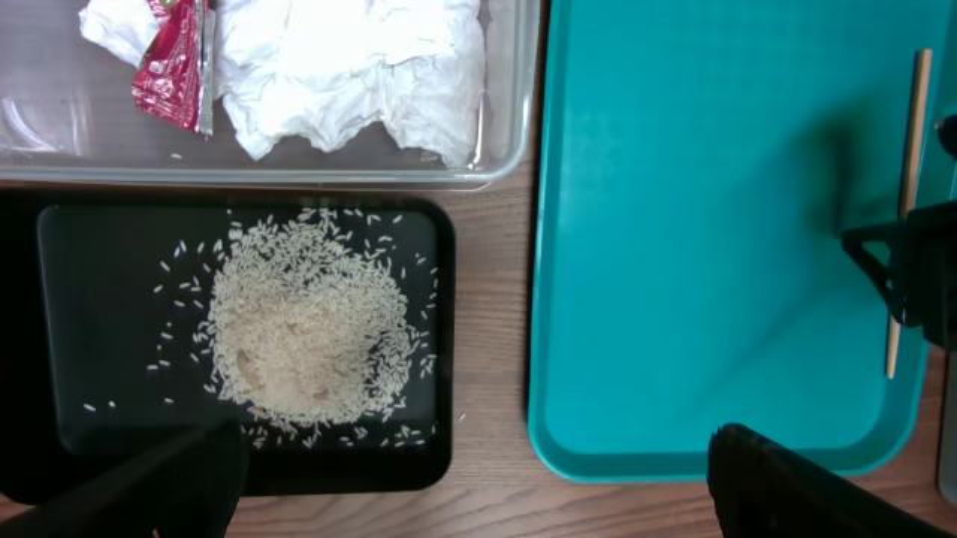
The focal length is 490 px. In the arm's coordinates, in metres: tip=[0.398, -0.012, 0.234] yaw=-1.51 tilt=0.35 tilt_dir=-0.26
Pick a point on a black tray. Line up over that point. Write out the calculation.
Black tray: at (105, 233)
Where the gripper would land: (439, 276)
Error right in the image ≈ -0.211 m
Error up in the image ≈ 0.029 m
Image right, in the arm's axes = (cos(yaw), sin(yaw)) = (cos(-1.51), sin(-1.51)) = (0.061, -0.998)
Image up, in the arm's axes = (-sin(yaw), cos(yaw)) = (0.998, 0.061)
Move = error right × image right + error up × image up = -0.211 × (0.061, -0.998) + 0.029 × (0.998, 0.061) = (0.016, 0.212) m
New position = tip + move = (0.398, -0.012) + (0.016, 0.212) = (0.414, 0.200) m
Distance to move = √(0.016² + 0.212²) = 0.213 m
Already lined up (within 0.02 m)? 0.213 ≥ 0.02, so no
